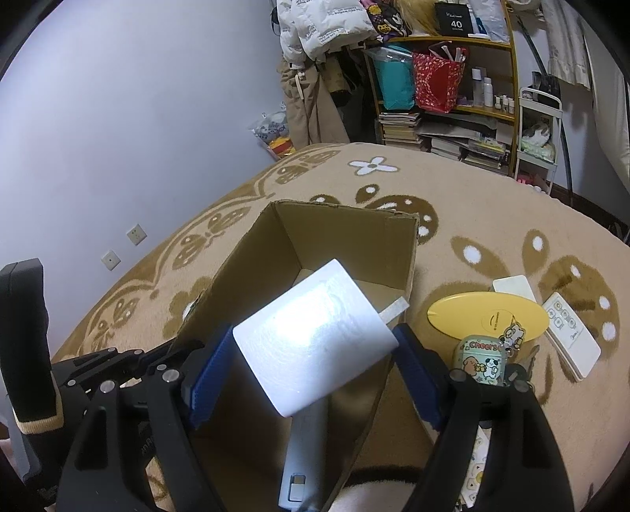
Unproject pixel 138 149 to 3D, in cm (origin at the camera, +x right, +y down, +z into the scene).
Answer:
(-84.8, -54.5, 85.6)

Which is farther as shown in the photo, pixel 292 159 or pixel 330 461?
pixel 292 159

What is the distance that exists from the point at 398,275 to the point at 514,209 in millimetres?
264

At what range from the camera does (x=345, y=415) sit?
0.608 feet

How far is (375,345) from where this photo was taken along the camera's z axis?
0.096 metres

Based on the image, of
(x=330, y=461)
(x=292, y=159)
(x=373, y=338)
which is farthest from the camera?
(x=292, y=159)

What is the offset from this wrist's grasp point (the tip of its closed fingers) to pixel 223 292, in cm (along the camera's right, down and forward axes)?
(-7.8, -1.1, 6.6)

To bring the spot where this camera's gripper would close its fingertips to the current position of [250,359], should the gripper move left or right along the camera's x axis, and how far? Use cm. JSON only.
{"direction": "left", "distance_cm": 2.9}

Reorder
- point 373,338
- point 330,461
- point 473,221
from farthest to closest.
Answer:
1. point 473,221
2. point 330,461
3. point 373,338

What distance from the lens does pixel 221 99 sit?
1.012m

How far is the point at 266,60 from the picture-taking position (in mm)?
1030

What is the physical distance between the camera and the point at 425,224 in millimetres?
315

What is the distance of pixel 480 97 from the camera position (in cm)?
68.2

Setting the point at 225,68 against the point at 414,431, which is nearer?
the point at 414,431

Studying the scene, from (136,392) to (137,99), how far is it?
1316 millimetres

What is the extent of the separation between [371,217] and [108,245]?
1317 mm

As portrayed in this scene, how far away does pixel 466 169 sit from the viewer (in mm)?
396

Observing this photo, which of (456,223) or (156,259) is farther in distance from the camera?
(156,259)

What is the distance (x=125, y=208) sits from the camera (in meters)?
0.926

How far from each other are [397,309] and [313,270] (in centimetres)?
19.2

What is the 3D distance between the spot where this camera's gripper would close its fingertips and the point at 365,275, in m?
0.150

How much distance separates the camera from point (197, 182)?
1.141 m

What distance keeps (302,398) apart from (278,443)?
0.471 feet

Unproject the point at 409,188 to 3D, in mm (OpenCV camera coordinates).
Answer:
(164, -126, 380)

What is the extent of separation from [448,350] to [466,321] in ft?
0.108

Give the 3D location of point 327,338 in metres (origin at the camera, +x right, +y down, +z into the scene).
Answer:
(0.006, 0.033, 0.099)

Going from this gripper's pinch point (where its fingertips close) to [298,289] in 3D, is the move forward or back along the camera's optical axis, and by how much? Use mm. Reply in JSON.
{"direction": "back", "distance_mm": 19}
